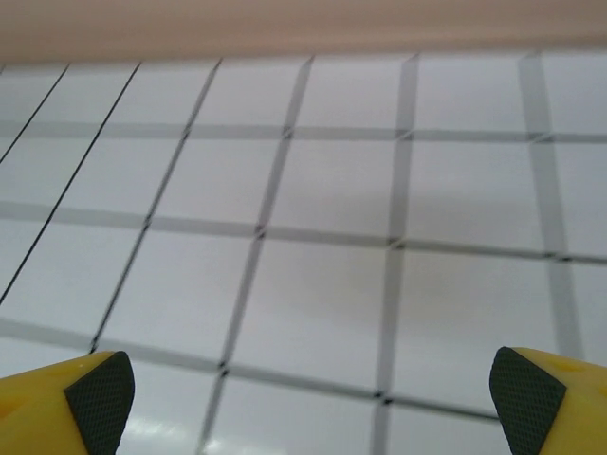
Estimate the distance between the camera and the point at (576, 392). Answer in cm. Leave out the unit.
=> 6.7
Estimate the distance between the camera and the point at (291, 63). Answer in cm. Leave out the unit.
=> 37.5
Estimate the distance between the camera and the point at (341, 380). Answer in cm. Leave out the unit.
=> 22.2
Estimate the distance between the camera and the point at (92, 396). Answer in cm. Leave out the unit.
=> 7.8
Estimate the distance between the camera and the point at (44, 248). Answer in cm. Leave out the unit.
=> 31.5
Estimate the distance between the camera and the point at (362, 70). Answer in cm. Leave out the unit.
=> 35.2
